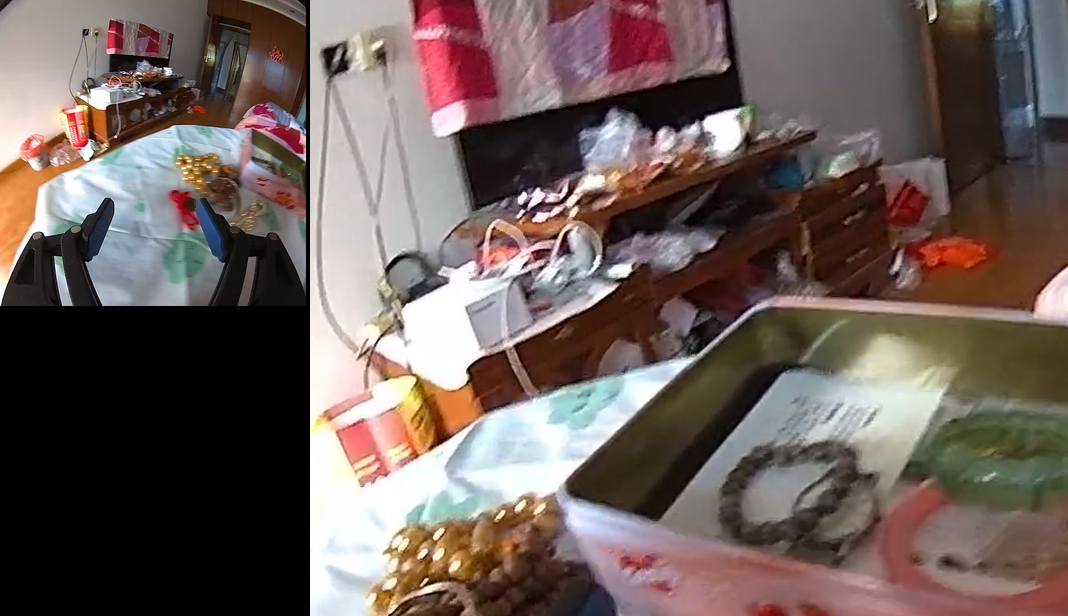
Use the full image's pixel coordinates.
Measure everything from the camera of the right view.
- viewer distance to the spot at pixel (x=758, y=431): 29.7 centimetres
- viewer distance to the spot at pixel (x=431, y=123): 146.4 centimetres
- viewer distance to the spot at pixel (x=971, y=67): 315.5 centimetres
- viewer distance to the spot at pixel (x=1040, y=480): 18.9 centimetres
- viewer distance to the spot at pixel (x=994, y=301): 184.5 centimetres
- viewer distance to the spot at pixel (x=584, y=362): 128.9 centimetres
